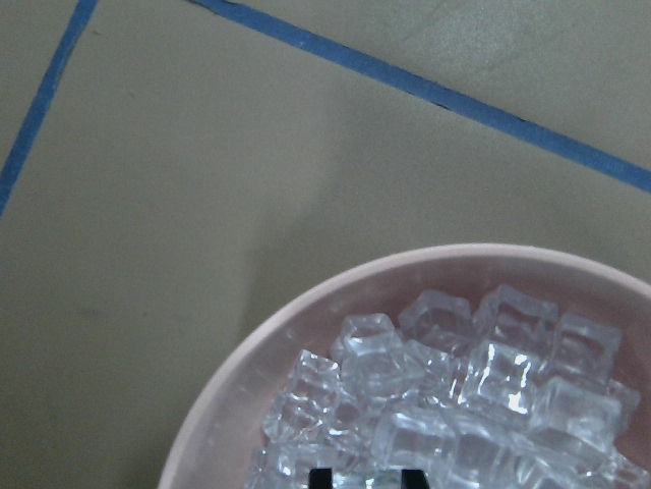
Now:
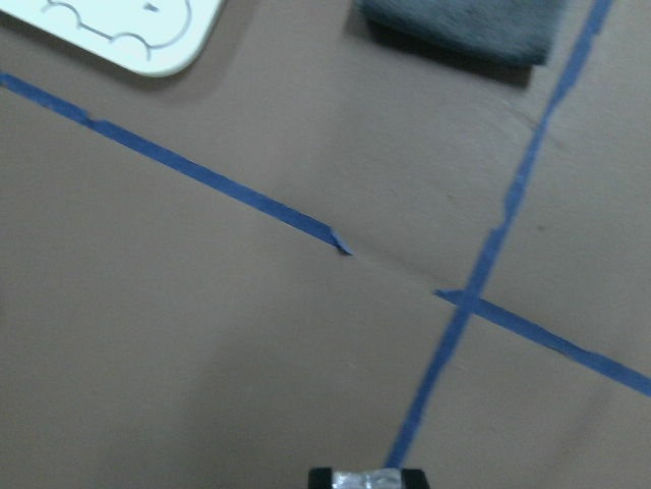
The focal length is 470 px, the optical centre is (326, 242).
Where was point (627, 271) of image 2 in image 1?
out of view
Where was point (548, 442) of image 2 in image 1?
[192, 103]
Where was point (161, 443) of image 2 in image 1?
out of view
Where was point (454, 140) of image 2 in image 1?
out of view
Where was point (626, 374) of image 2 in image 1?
[273, 25]
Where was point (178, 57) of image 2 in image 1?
out of view
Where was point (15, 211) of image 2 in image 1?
out of view
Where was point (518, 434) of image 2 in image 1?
[160, 97]
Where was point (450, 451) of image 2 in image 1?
[88, 122]
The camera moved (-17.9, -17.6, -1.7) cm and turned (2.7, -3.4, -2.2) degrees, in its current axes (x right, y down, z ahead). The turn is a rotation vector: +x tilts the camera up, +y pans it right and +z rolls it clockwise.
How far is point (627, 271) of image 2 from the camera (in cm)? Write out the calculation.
In image 1: out of view, so can't triangulate
Estimated depth ~ 27.0 cm
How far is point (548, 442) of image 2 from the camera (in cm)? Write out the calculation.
In image 1: (192, 103)
Lens distortion: small
Corrected for the turn = (192, 103) rotated by (-2.7, 3.4, 2.2) degrees = (228, 124)
Shift in x = 228 - 548 = -320 px
Pixels from centre = 228 - 326 = -98 px
Depth = (focal length * move right - pixels from centre * move ahead) / shift = (470 * (-17.9) - (-98) * (-1.7)) / (-320) = (-8413 - 166.6) / (-320) = -8579.6 / (-320) = 26.8 cm
